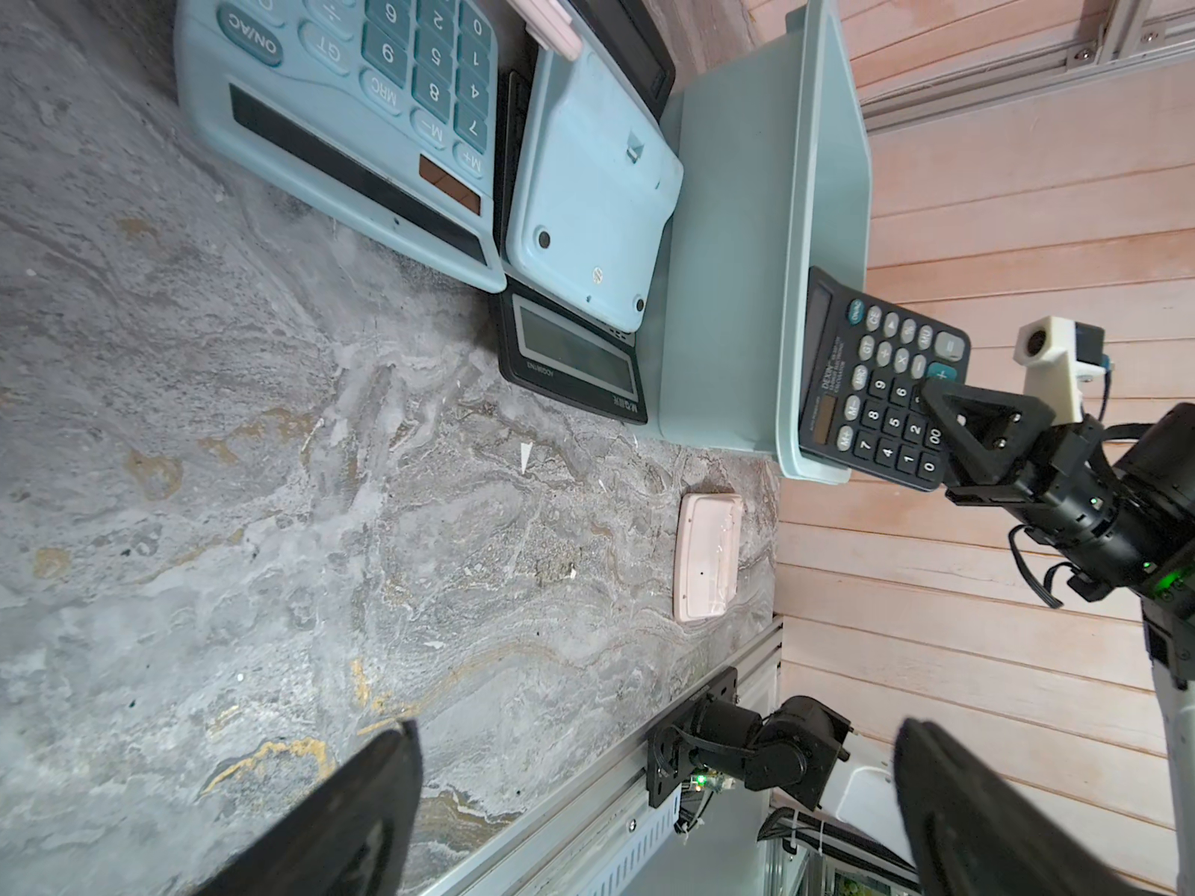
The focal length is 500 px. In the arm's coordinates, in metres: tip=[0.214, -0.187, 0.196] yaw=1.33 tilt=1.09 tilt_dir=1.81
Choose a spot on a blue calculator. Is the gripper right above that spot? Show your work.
Blue calculator: pixel (338, 95)
Where the gripper would land: (240, 591)
Error right in the image ~ 0.025 m
Error up in the image ~ 0.172 m
Image right, in the arm's axes = (cos(yaw), sin(yaw)) = (cos(1.33), sin(1.33)) = (0.238, 0.971)
Image up, in the arm's axes = (-sin(yaw), cos(yaw)) = (-0.971, 0.238)
Move = error right * image right + error up * image up = 0.025 * (0.238, 0.971) + 0.172 * (-0.971, 0.238) = (-0.161, 0.065) m
New position = tip + move = (0.214, -0.187) + (-0.161, 0.065) = (0.053, -0.122) m
Length of the move = sqrt((-0.161)**2 + 0.065**2) = 0.174 m
Lined up (within 0.02 m)? 0.174 >= 0.02, so no
